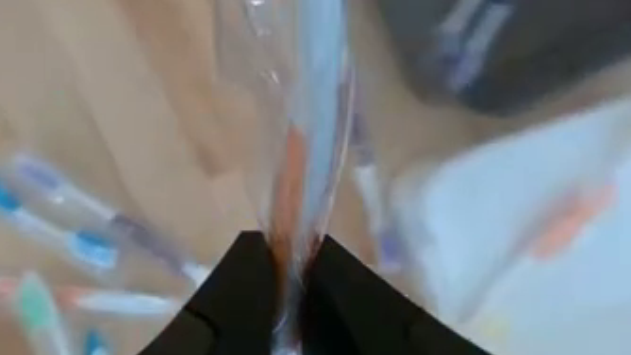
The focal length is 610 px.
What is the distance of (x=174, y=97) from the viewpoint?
0.352 metres

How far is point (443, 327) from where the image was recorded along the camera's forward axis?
7.4cm

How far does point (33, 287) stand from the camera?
0.342 metres

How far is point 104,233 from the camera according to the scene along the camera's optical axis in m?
0.348

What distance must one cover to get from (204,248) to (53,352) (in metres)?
0.108

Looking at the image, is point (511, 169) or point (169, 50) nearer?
point (169, 50)

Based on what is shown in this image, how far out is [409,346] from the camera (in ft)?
0.224

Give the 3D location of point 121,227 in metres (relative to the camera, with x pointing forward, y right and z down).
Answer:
(0.350, -0.114, 0.030)

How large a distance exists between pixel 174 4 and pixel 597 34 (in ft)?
0.849

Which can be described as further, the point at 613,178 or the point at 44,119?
the point at 613,178

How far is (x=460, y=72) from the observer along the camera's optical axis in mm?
382

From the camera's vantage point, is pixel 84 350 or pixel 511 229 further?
pixel 511 229

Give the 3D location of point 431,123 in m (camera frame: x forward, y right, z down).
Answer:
(0.385, 0.069, -0.033)

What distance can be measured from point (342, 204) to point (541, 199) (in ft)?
0.401

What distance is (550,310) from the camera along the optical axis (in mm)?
399

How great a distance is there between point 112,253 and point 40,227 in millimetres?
45

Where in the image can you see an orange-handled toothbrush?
(289, 185)

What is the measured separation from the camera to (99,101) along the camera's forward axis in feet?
1.127
